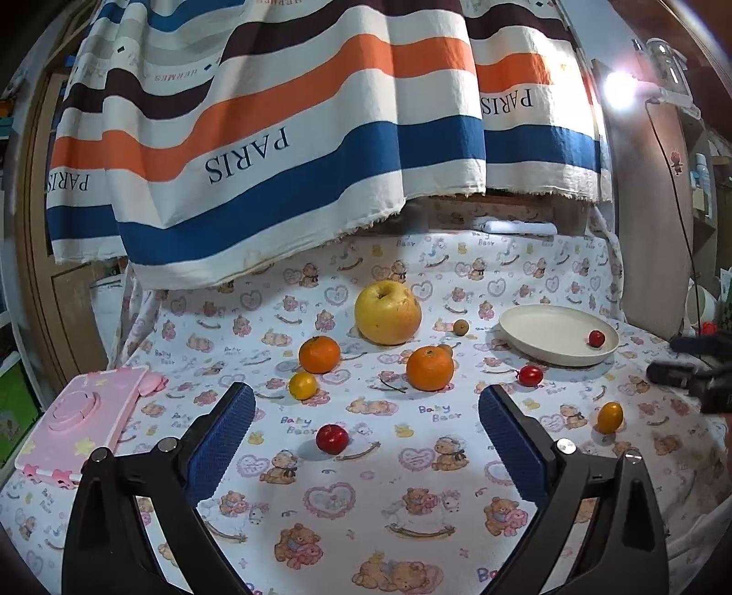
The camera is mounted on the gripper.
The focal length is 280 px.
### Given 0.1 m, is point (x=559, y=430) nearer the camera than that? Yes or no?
no

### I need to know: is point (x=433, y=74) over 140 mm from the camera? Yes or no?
yes

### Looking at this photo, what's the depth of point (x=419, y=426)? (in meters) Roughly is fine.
Looks like 0.23 m.

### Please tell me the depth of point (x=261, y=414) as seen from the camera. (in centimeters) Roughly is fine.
I'd say 25 cm.

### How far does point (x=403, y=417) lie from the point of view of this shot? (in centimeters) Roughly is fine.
24 cm.

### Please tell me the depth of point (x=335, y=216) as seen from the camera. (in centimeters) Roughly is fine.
It's about 33 cm away.

